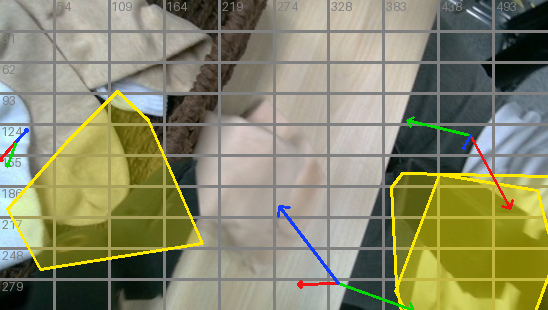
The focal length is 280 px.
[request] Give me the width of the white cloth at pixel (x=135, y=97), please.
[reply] ~20 millimeters
